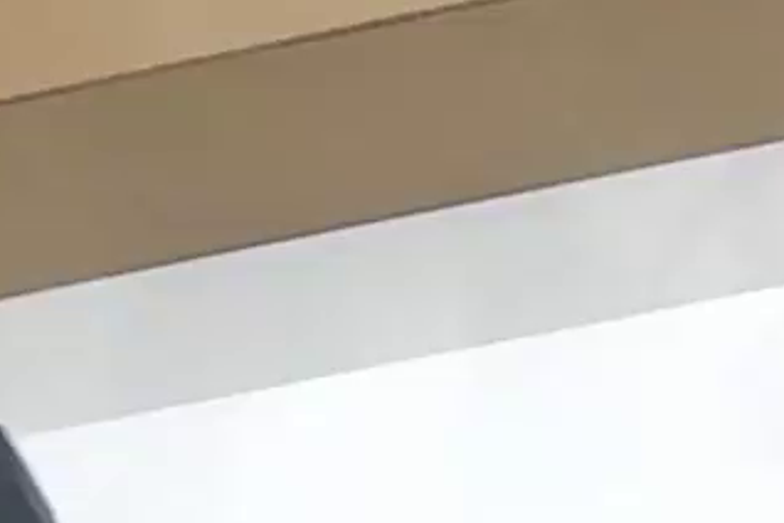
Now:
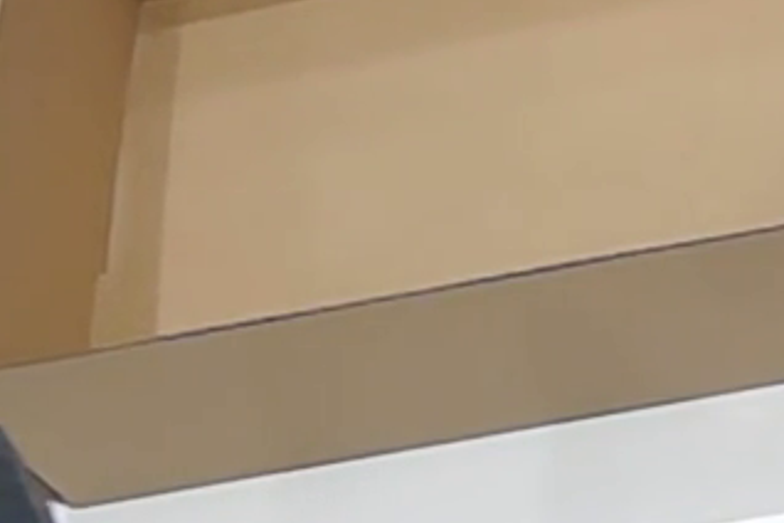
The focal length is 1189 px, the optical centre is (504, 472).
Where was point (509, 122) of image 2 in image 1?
out of view
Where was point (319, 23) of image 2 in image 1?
out of view
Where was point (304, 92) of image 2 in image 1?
out of view
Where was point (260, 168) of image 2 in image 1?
out of view
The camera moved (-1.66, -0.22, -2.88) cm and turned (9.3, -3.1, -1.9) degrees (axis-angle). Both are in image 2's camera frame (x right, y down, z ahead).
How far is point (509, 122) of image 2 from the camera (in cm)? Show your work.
Match in image 1: out of view, so can't triangulate
Estimated depth ≈ 36.4 cm
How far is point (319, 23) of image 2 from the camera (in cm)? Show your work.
Match in image 1: out of view, so can't triangulate
Estimated depth ≈ 39.5 cm
